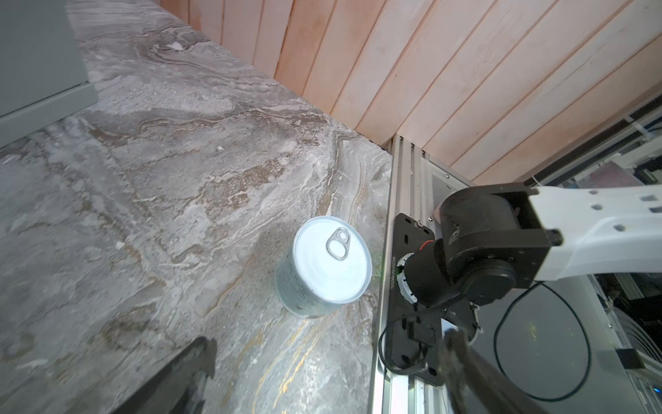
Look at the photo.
How far would my fingertips travel in a straight line to get to the silver-lidded can?
[A] 0.100 meters [B] 0.154 meters
A
